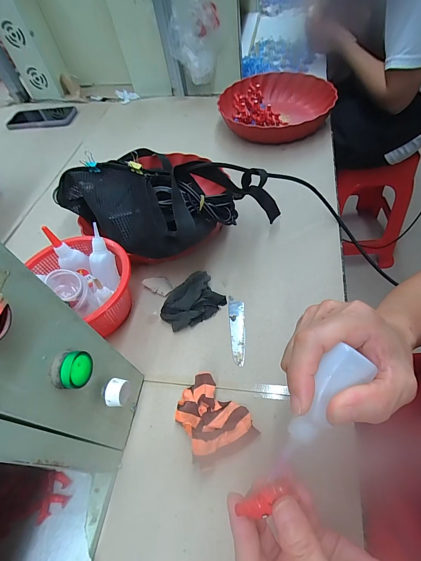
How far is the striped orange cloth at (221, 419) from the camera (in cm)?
32.1
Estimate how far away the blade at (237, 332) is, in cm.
39.1
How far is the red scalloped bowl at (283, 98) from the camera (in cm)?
66.8
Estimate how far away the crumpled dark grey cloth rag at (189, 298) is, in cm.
40.7
